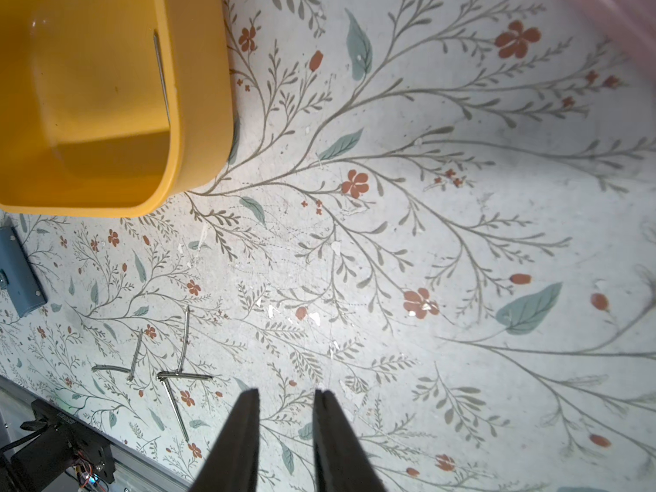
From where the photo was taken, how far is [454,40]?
0.145m

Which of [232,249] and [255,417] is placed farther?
[232,249]

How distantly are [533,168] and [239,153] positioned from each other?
6.50 inches

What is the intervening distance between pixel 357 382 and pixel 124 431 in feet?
1.136

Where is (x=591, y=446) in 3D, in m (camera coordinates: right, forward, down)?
(0.135, 0.176, 0.097)

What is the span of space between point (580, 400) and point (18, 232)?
0.558 meters

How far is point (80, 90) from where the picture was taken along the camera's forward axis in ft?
0.737

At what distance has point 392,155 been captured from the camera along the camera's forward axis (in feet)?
0.548

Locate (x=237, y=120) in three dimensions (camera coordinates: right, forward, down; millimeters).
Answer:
(-63, 190, -79)

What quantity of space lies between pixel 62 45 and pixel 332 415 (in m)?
0.334

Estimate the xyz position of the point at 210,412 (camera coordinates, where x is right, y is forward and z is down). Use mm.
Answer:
(-118, 280, 154)

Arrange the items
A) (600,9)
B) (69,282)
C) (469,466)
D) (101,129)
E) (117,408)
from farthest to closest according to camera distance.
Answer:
(117,408)
(69,282)
(101,129)
(469,466)
(600,9)

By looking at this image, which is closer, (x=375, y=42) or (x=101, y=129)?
(x=375, y=42)

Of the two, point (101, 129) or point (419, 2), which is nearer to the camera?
point (419, 2)

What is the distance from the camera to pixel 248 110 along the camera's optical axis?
0.186 m

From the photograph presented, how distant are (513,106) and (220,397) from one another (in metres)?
0.296

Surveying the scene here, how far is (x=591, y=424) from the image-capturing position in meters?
0.173

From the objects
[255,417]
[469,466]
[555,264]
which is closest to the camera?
[255,417]

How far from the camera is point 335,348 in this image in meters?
0.213

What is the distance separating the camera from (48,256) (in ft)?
1.038

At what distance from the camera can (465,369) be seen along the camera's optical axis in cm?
18.6

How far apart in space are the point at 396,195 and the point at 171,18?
0.137 m

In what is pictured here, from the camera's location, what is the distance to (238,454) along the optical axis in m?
0.066
